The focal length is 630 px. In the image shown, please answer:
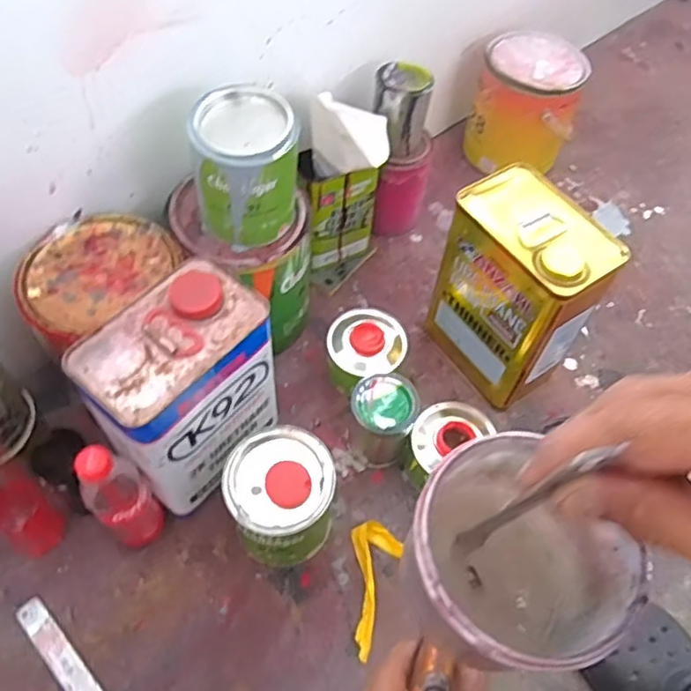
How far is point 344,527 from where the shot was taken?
2.379 feet

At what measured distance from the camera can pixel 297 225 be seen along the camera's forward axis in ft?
2.405

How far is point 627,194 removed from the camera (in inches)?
41.95

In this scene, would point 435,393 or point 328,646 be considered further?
point 435,393

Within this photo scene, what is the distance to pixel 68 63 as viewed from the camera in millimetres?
590

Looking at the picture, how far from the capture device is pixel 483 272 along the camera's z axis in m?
0.701

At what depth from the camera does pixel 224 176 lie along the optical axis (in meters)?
0.626

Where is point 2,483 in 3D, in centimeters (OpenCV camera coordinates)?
(-36.6, 14.7, 67.2)

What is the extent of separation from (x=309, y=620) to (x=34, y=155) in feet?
1.823

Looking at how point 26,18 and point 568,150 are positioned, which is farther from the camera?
point 568,150

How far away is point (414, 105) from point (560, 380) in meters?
0.418

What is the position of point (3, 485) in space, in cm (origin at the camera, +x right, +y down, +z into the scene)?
(-36.5, 14.9, 67.2)

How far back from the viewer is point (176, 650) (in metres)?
0.659

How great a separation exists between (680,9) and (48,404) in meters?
1.538

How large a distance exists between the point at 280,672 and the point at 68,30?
0.656 meters

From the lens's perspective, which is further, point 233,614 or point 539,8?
point 539,8

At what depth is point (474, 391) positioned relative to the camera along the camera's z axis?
0.830 meters

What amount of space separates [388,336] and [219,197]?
27.3 cm

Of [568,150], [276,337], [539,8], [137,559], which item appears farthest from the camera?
[539,8]

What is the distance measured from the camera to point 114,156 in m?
0.686

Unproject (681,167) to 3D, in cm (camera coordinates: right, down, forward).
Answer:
(60.1, -31.7, 112.7)

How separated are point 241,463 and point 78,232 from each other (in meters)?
0.314

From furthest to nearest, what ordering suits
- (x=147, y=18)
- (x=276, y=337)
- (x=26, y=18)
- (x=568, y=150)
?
(x=568, y=150) → (x=276, y=337) → (x=147, y=18) → (x=26, y=18)
